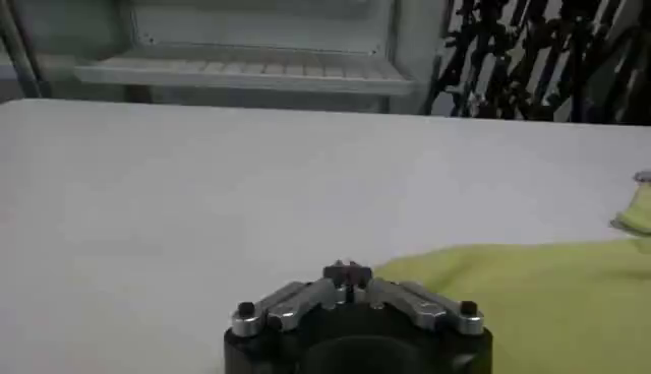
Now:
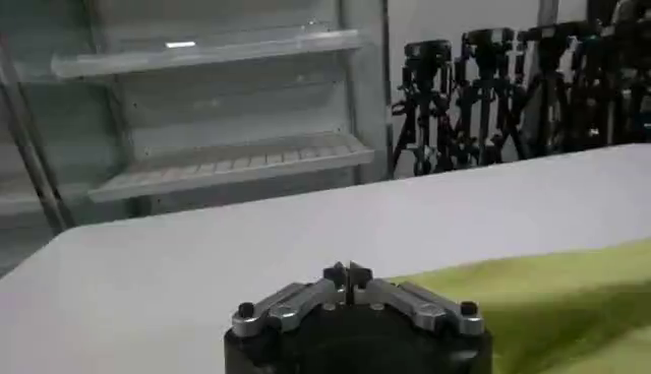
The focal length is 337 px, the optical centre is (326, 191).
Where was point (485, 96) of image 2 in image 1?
[558, 42]
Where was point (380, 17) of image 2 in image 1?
out of view
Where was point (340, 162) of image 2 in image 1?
[370, 88]
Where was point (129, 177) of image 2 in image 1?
[126, 61]
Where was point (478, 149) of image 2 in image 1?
[530, 106]
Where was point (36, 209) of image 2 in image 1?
[10, 75]
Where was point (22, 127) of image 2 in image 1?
out of view
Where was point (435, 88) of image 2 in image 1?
[503, 20]
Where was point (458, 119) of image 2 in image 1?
[517, 65]
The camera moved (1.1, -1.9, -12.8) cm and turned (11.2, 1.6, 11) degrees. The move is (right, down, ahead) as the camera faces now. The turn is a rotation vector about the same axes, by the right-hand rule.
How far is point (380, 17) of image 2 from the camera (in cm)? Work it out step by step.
In image 1: out of view, so can't triangulate
Estimated depth ≈ 89.7 cm
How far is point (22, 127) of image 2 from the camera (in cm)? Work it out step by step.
In image 1: out of view, so can't triangulate
Estimated depth ≈ 84.0 cm
